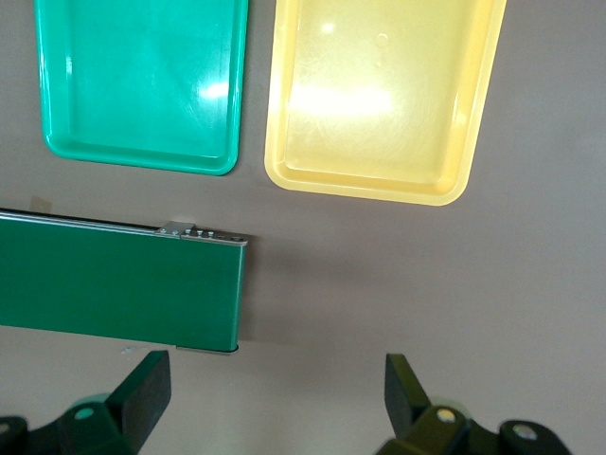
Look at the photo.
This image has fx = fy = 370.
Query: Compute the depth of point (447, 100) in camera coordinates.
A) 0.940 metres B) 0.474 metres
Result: B) 0.474 metres
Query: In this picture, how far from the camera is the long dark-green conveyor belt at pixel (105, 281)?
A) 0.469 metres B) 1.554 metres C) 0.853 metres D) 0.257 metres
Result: A) 0.469 metres
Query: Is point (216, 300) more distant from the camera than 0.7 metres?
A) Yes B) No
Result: B) No
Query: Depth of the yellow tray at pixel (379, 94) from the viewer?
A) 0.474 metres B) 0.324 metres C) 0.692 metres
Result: A) 0.474 metres
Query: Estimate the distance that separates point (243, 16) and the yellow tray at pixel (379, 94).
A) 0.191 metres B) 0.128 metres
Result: A) 0.191 metres
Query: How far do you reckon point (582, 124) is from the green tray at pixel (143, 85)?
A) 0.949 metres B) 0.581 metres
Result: B) 0.581 metres
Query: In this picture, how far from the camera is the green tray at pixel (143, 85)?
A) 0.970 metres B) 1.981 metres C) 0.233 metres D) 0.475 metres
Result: D) 0.475 metres
